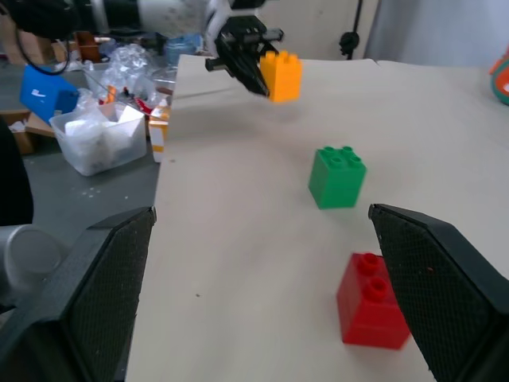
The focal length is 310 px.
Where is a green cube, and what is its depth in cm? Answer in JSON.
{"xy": [338, 173], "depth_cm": 24.5}
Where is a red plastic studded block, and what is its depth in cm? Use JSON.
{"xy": [368, 290], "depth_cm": 14.7}
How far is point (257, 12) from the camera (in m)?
0.335
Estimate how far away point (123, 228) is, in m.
0.079
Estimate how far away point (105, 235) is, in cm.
7.3
